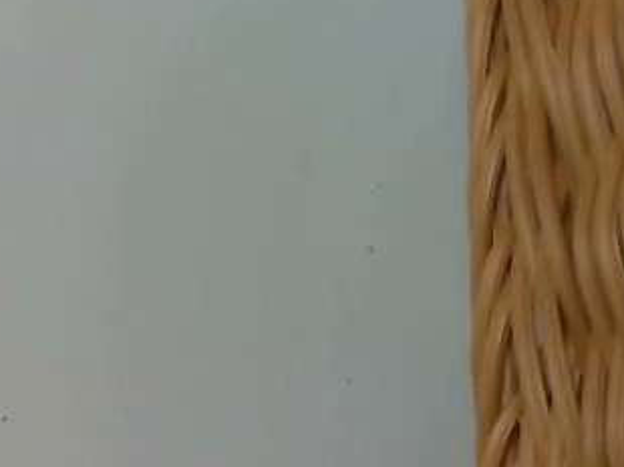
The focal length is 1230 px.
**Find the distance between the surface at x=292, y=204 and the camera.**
0.320 metres.

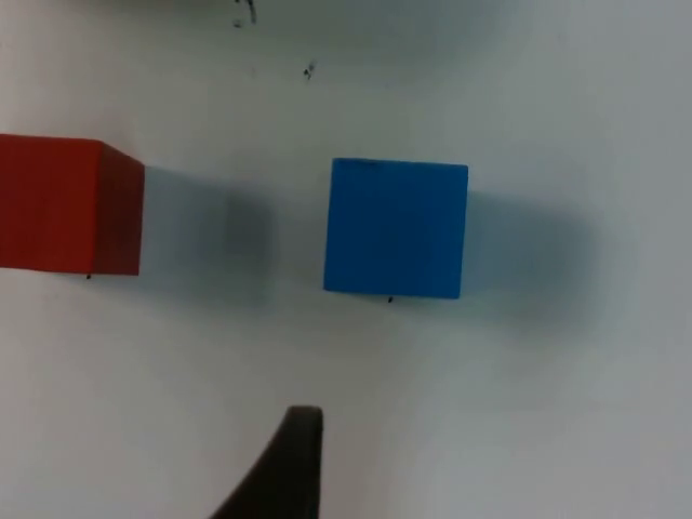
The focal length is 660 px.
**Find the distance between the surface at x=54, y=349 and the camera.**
0.294 metres.

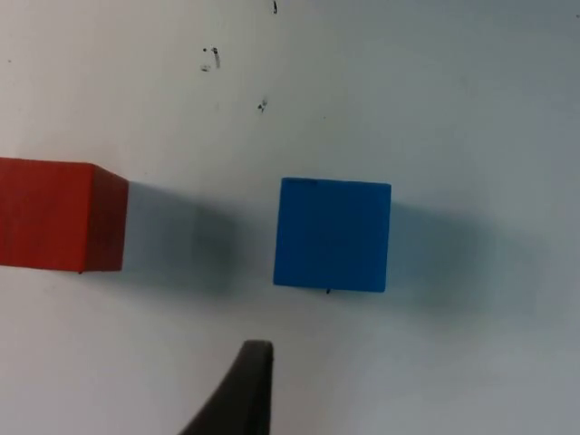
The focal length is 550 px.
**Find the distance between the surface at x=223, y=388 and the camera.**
0.092 metres.

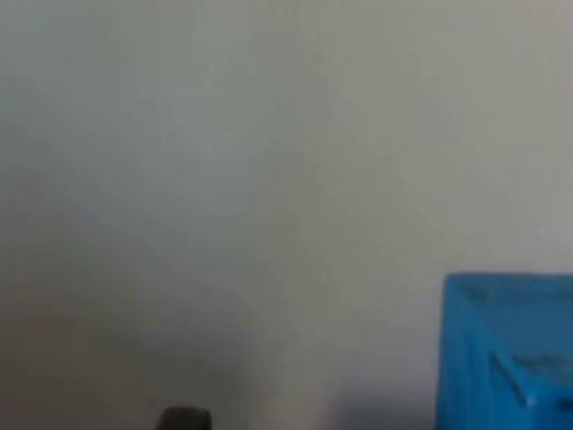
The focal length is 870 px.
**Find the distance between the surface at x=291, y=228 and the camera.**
0.135 metres.

